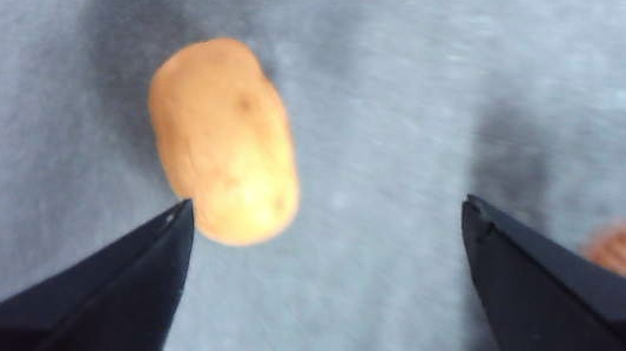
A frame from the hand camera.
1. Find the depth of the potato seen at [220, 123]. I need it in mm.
It's roughly 225 millimetres from the lens.
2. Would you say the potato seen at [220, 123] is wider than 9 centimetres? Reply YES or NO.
NO
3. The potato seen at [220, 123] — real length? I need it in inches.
Around 3.7 inches long.
